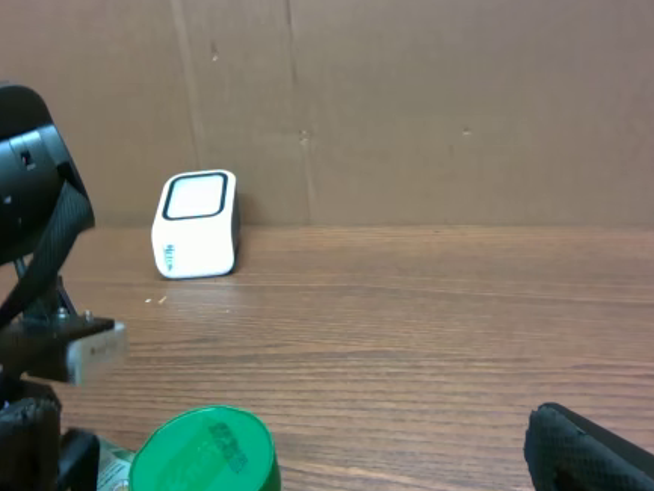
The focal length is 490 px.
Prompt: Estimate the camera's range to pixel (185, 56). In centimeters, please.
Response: roughly 59.5 cm

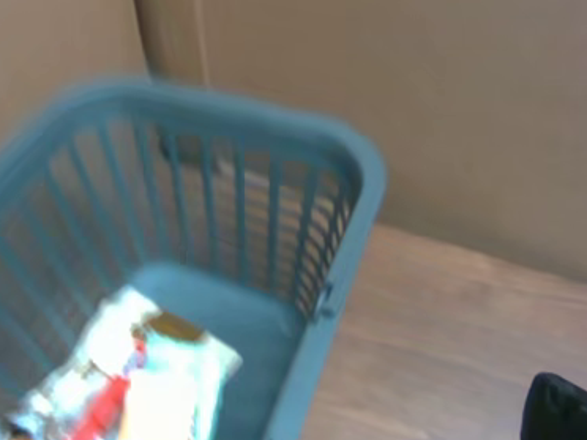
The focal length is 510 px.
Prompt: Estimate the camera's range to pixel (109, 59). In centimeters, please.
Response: roughly 65.5 cm

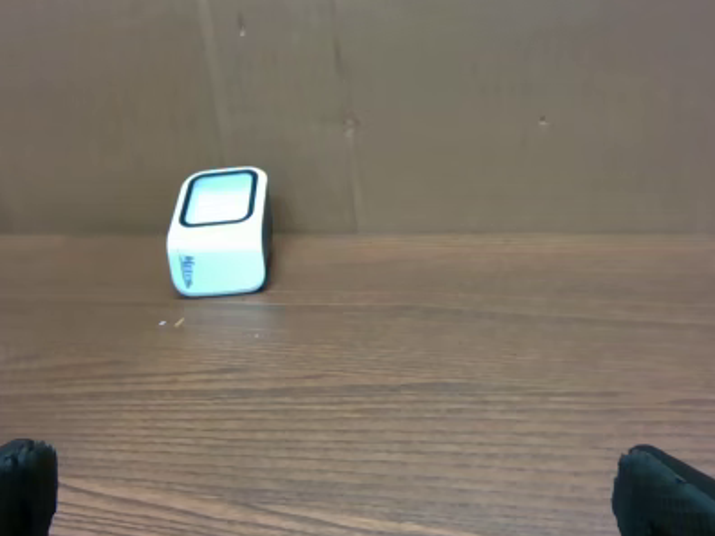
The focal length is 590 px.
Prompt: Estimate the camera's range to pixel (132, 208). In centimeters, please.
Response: roughly 72.4 cm

